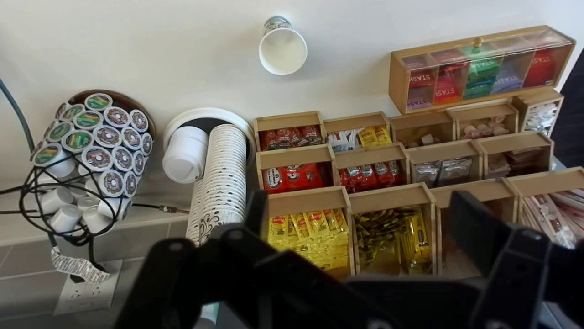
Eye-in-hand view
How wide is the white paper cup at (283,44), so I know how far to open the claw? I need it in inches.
3.3 inches
